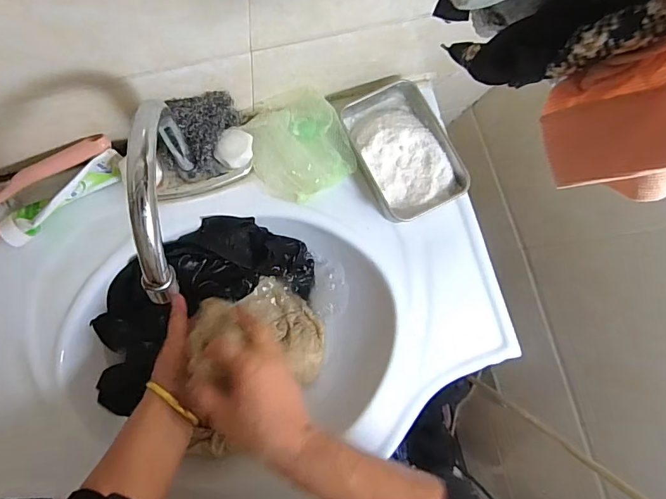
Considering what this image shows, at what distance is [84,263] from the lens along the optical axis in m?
0.47

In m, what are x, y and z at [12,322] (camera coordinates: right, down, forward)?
(-0.346, 0.079, 0.448)

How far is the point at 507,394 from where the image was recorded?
0.92m

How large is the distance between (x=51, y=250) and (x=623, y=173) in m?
0.51

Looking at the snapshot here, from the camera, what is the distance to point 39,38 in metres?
0.27

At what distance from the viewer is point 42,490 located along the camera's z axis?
1.388ft

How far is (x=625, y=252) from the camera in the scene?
555 millimetres

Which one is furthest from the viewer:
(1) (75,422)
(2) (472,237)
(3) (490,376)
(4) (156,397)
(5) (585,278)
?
(3) (490,376)

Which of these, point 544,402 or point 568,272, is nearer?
point 568,272

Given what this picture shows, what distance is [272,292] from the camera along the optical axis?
0.56m

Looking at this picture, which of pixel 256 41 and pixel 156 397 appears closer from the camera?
pixel 256 41

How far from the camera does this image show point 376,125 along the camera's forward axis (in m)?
0.52

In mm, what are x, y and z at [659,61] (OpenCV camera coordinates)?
(108, -64, 158)

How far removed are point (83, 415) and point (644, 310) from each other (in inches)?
25.03

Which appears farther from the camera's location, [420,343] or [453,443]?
[453,443]

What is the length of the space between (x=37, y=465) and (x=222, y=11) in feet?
1.51

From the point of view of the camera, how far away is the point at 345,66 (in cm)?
45.0

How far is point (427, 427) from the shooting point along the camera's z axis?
112.2 centimetres

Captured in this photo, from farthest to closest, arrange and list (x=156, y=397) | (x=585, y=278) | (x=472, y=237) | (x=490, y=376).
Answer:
(x=490, y=376) > (x=585, y=278) > (x=472, y=237) > (x=156, y=397)

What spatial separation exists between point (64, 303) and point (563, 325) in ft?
2.22

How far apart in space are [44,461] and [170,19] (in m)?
0.43

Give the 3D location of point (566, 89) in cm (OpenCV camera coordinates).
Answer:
(8.8, -6.2, 17.6)

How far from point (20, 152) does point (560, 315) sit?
740mm
